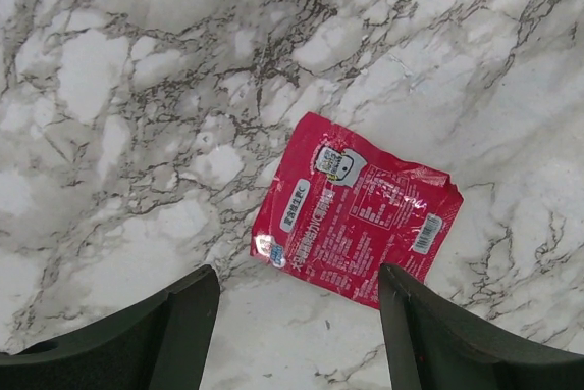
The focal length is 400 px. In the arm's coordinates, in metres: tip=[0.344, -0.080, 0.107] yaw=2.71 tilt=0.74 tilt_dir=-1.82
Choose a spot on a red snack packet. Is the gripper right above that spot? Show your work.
Red snack packet: at (348, 208)
Where the gripper would land: (325, 235)
Gap right in the picture: about 0.013 m
Gap up in the picture: about 0.015 m
Picture right, in the arm's axes = (cos(yaw), sin(yaw)) = (cos(2.71), sin(2.71)) = (-0.908, 0.418)
Picture up, in the arm's axes = (-sin(yaw), cos(yaw)) = (-0.418, -0.908)
Move = gap right * picture right + gap up * picture up = 0.013 * (-0.908, 0.418) + 0.015 * (-0.418, -0.908) = (-0.018, -0.008) m
Goal = tip + move = (0.344, -0.080) + (-0.018, -0.008) = (0.326, -0.088) m
Length of the move = sqrt((-0.018)^2 + (-0.008)^2) = 0.01970 m
Lined up (within 0.02 m)? 0.01970 < 0.02, so yes
